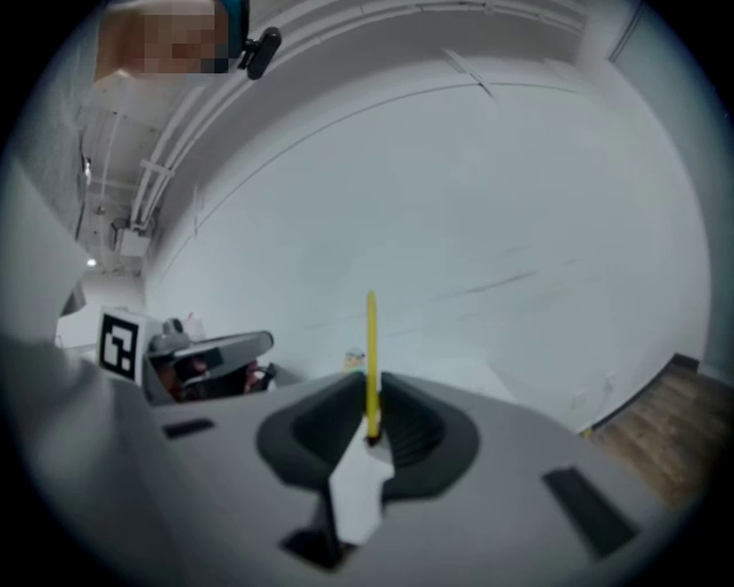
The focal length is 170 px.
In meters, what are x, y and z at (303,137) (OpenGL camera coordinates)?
(-0.419, 0.943, -0.813)

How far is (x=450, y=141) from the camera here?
23.52 inches

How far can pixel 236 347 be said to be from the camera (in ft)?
0.470

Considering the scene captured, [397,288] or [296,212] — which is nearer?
[397,288]

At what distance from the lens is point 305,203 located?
31.82 inches

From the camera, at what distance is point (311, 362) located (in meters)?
0.833

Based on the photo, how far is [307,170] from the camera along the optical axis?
31.54 inches

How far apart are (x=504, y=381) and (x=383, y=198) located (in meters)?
0.938

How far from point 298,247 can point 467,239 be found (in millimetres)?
775

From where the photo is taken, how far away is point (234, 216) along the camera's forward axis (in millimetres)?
995

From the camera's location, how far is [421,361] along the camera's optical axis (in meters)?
0.675

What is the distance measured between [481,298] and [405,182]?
1.882 feet

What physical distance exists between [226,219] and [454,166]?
152.0 centimetres

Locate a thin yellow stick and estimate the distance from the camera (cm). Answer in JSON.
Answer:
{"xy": [371, 350], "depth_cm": 11.1}

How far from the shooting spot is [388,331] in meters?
0.713

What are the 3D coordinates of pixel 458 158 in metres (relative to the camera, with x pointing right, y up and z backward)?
(0.376, 0.570, -0.595)

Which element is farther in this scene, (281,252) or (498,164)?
(281,252)

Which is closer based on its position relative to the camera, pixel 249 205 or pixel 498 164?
pixel 498 164
